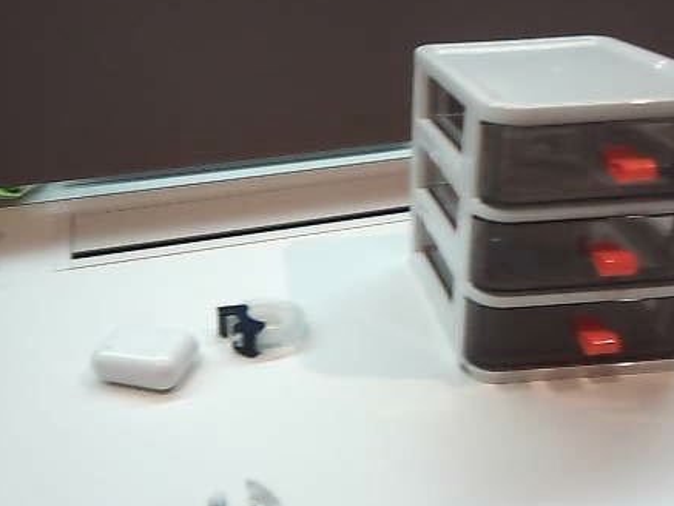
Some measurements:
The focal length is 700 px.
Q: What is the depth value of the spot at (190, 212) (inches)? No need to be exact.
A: The spot at (190, 212) sits about 25 inches away.
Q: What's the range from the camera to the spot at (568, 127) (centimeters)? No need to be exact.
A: The spot at (568, 127) sits about 33 centimeters away.
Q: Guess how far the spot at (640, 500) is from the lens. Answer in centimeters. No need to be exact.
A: 32 centimeters or so.
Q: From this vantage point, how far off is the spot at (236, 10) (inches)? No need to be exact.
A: 24 inches from the camera.
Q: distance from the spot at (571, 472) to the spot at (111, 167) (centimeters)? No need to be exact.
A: They're about 48 centimeters apart.
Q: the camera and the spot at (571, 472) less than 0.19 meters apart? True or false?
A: false
